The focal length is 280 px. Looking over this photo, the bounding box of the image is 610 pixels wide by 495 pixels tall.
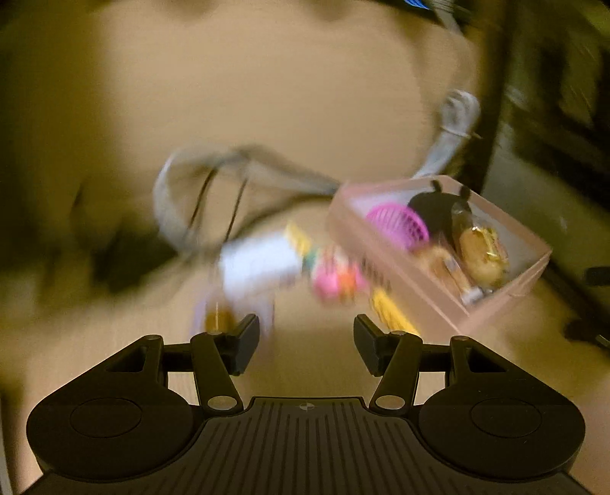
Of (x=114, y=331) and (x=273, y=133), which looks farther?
(x=273, y=133)

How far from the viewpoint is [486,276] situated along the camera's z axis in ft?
0.82

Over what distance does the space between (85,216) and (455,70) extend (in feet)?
1.82

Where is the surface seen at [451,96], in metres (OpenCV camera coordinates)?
(0.208, -0.226, 0.331)

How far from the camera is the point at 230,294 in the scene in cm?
26.4

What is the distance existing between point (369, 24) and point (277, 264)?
0.31m

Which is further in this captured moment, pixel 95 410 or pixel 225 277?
pixel 225 277

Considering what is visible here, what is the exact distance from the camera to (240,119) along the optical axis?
282 millimetres

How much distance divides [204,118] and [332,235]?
200mm

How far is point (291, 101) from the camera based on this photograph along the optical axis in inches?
11.55

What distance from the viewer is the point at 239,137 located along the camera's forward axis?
0.966 ft

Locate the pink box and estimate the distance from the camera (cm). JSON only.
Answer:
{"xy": [415, 282], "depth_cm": 22.7}

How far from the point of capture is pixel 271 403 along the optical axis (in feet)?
0.21

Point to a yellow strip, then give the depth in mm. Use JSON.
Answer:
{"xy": [390, 312], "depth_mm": 247}

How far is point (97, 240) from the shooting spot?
10.65 inches

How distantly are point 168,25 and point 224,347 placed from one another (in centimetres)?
29.1

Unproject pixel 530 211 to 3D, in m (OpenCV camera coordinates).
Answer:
(0.316, -0.058, 0.312)

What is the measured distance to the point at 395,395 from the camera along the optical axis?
6.5cm

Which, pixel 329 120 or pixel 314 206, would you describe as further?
pixel 314 206
